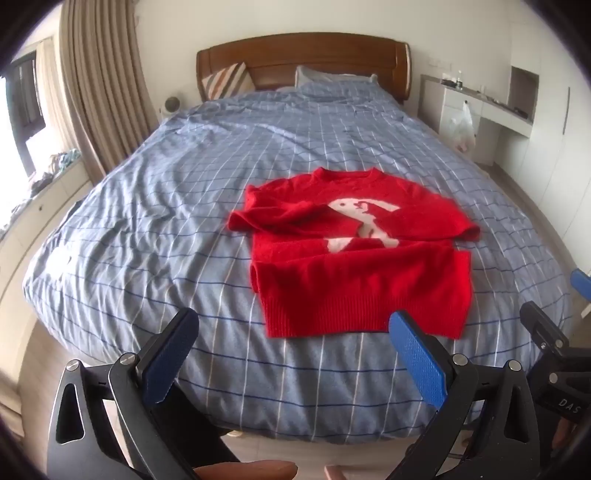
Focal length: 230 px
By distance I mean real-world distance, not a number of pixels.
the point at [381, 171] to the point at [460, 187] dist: 22 centimetres.
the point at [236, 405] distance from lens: 23 centimetres.
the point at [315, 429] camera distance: 22 centimetres.
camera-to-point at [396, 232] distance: 36 centimetres.
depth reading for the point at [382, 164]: 55 centimetres.
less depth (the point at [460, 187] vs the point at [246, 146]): The point at [460, 187].
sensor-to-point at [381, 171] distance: 53 centimetres.
